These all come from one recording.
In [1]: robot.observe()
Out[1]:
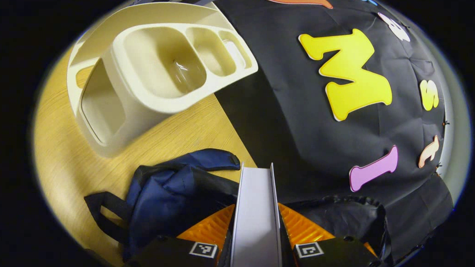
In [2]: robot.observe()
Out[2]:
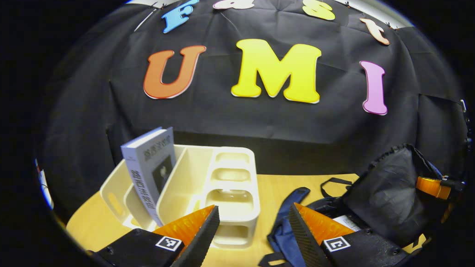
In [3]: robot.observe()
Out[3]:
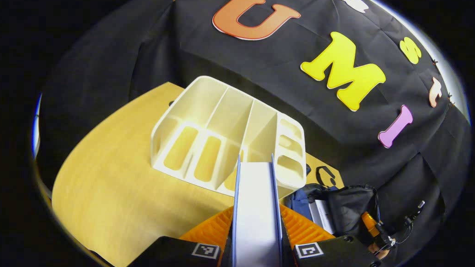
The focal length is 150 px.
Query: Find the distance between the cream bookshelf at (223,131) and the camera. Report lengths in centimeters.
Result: 46.9
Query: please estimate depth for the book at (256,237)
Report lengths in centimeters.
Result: 7.9
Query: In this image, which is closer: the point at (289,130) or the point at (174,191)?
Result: point at (174,191)
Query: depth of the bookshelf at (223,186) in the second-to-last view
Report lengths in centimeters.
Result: 25.9
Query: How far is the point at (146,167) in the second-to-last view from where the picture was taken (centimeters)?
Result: 23.1
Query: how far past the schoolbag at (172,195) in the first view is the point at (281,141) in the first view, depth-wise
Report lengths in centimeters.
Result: 31.9
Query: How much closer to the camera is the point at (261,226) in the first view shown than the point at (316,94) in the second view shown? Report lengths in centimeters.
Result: 41.3
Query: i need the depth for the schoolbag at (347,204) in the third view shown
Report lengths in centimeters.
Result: 31.0
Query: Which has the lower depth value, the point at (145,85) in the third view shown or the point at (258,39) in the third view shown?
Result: point at (258,39) in the third view shown
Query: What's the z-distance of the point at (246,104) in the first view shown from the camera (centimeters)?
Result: 46.7
